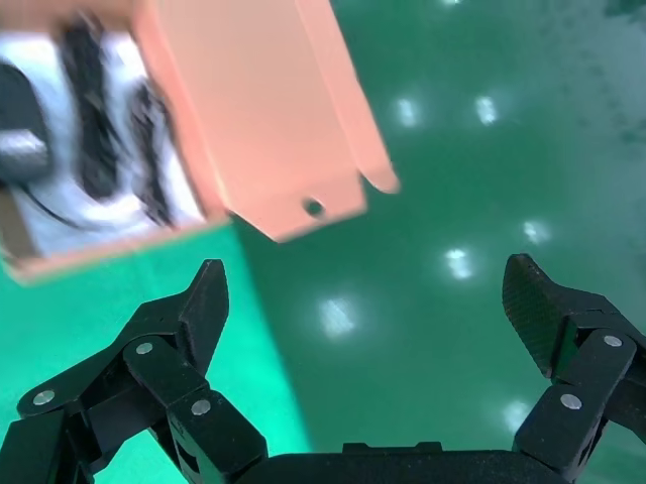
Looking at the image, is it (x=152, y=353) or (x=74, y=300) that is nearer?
(x=152, y=353)

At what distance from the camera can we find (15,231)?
37.5 cm

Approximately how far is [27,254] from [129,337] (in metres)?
0.335

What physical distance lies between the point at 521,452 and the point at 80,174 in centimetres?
43.9

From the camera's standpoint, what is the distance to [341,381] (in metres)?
0.489

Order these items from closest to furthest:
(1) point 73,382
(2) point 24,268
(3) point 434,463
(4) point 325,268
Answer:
(3) point 434,463 < (1) point 73,382 < (2) point 24,268 < (4) point 325,268

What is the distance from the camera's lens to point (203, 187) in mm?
471

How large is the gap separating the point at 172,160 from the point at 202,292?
1.209 feet

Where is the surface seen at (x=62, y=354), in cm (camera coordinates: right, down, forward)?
(-21.6, 9.3, 36.8)

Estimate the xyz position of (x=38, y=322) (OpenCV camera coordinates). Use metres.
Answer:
(-0.234, 0.066, 0.367)

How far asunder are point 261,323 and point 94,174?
216 mm

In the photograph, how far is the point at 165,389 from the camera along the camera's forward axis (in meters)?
0.088

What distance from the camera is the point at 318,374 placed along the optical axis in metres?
0.479

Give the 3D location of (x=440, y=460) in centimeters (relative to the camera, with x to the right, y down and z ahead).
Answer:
(1.8, 3.4, 6.6)

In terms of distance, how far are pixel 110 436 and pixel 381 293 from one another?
18.75 inches

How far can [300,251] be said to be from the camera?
0.516 m

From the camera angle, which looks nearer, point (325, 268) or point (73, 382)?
point (73, 382)

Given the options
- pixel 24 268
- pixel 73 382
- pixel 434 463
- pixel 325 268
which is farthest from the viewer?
pixel 325 268

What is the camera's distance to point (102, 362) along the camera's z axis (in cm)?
9.9

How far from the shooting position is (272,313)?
474 millimetres

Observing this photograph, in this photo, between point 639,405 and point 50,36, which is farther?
point 50,36

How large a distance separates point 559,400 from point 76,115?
468 mm

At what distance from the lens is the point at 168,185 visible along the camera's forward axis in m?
0.454
